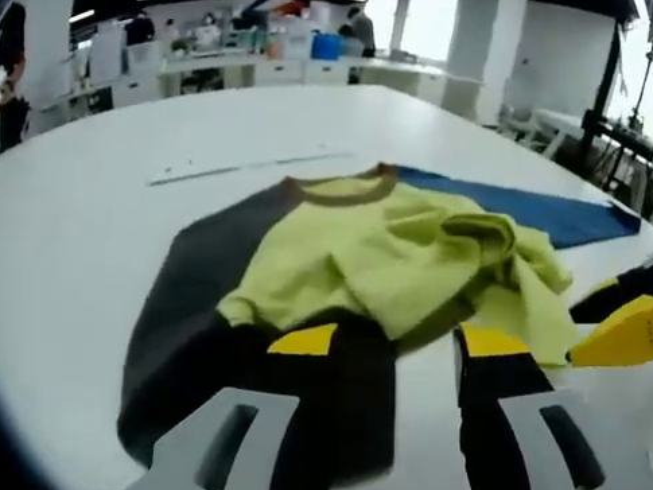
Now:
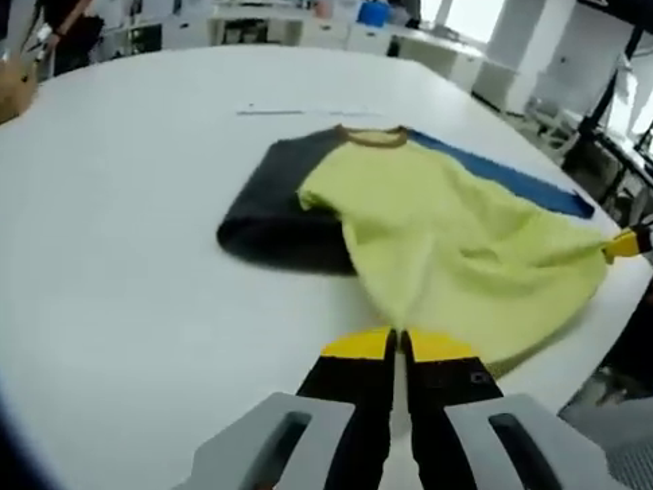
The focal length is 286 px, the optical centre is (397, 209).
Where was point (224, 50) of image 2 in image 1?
[161, 104]
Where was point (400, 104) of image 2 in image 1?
[368, 134]
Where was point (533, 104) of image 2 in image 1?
[506, 112]
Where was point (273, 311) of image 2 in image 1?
out of view
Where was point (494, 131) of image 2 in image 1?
[494, 148]
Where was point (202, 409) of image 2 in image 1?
out of view
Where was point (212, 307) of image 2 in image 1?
out of view
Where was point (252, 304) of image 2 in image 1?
out of view
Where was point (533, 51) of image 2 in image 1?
[495, 59]
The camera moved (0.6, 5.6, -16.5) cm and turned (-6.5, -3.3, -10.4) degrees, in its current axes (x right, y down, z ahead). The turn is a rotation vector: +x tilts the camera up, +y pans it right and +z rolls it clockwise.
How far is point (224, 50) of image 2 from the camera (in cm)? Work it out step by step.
Match in image 1: (161, 104)
Lens distortion: too large to triangulate
Estimated depth ~ 72.1 cm
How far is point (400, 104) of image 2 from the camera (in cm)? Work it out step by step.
Match in image 1: (368, 134)
Lens distortion: small
With the camera's turn undone = (368, 134) rotated by (6.5, 3.3, 10.4) degrees = (401, 96)
Parallax in y = 96 - 104 = -8 px, too small to triangulate
Estimated depth ~ 65.4 cm
